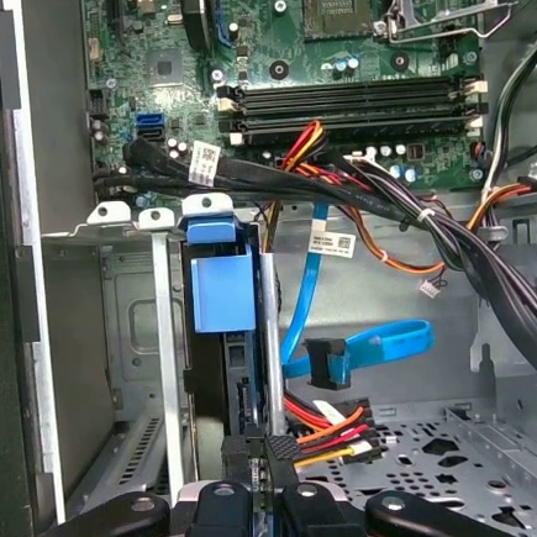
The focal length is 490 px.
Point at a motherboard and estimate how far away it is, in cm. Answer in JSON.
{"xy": [226, 58], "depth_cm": 30.4}
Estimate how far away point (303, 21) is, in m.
0.302
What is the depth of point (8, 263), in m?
0.154
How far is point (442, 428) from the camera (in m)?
0.306
